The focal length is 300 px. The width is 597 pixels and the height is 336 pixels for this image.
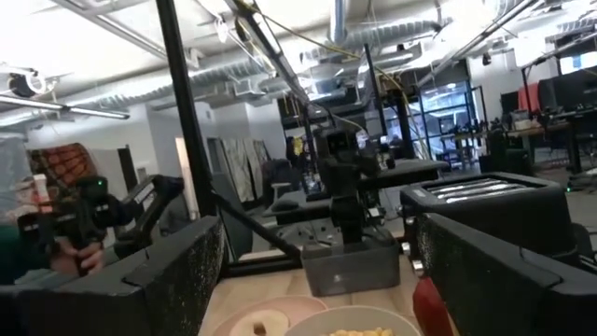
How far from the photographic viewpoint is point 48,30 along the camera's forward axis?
327.7 cm

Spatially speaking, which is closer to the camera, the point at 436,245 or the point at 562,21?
the point at 436,245

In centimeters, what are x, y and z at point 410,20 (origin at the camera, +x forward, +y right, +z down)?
(447.9, 173.0, -224.3)

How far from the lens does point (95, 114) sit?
4486 millimetres

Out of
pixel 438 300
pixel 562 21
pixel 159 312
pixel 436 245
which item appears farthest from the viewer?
pixel 562 21

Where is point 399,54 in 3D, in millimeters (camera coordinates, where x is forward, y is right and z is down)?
(5352, 1862, -2059)

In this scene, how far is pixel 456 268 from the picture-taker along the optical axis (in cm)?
8.6

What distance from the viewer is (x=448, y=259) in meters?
0.090

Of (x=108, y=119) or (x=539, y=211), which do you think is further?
(x=108, y=119)

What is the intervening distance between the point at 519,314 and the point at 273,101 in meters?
5.380

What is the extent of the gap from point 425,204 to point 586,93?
5.436 metres

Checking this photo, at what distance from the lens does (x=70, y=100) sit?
14.765 ft

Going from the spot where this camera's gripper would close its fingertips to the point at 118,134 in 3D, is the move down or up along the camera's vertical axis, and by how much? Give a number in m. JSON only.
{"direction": "up", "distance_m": 0.548}

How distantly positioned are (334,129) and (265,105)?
4809mm

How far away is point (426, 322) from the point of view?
15.25 inches

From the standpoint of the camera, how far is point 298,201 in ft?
4.500

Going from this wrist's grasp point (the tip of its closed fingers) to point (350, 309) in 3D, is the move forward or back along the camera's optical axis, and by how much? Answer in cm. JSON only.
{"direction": "forward", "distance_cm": 29.7}

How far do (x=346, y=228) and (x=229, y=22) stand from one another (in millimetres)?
4028

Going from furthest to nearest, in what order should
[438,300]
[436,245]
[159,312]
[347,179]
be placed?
[347,179] → [438,300] → [436,245] → [159,312]

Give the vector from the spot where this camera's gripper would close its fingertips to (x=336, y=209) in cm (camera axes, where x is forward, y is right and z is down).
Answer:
(63.0, 9.0, 7.7)

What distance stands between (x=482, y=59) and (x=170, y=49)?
5970mm

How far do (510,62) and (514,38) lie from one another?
39.0 cm

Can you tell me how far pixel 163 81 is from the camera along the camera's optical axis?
14.870 ft

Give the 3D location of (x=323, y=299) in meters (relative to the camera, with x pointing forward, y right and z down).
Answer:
(0.580, 0.054, 0.248)

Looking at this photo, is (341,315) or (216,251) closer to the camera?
(216,251)

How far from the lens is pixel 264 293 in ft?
2.136

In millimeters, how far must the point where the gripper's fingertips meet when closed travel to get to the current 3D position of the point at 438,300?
353
